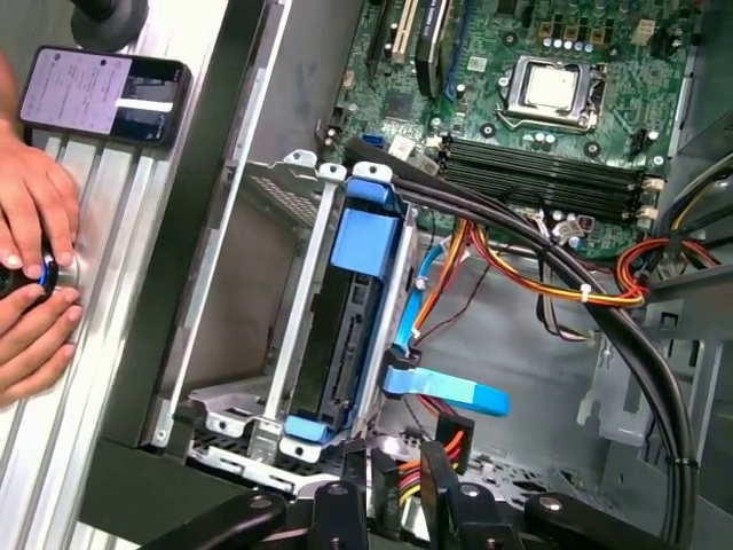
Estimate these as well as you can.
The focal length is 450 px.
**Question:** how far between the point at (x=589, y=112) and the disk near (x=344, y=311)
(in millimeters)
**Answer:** about 254 millimetres

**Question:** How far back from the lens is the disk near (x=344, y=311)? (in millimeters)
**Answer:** about 199 millimetres

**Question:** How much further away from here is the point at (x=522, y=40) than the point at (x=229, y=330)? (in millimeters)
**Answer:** about 71 millimetres

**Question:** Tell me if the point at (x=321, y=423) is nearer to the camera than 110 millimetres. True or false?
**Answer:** false

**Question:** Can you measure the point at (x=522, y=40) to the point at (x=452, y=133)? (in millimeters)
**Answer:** about 90 millimetres

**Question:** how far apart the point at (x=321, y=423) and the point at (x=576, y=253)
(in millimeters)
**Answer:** about 218 millimetres

